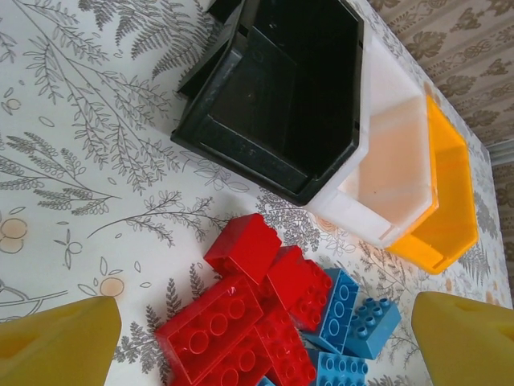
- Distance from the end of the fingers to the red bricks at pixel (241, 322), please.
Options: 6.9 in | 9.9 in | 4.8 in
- 4.8 in
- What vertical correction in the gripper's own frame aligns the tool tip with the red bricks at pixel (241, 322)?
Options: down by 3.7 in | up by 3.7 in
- down by 3.7 in
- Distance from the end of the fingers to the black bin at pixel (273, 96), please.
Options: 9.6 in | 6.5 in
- 9.6 in
